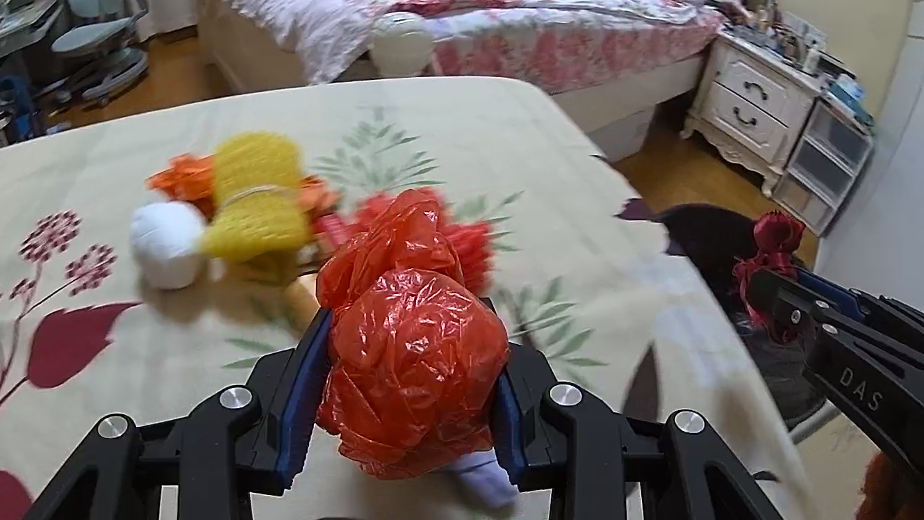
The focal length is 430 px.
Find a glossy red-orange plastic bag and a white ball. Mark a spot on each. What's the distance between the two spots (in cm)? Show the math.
Glossy red-orange plastic bag: at (418, 353), depth ≈ 8.3 cm
White ball: at (167, 231), depth ≈ 19.5 cm
Gap in the image plane ≈ 12.4 cm
Depth gap = 19.5 - 8.3 = 11.2 cm
Straight-line distance = sqrt(gap in the image plane^2 + depth gap^2) = sqrt(12.4^2 + 11.2^2) = 16.7 cm
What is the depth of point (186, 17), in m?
2.347
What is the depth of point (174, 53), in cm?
222.7
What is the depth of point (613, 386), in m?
0.179
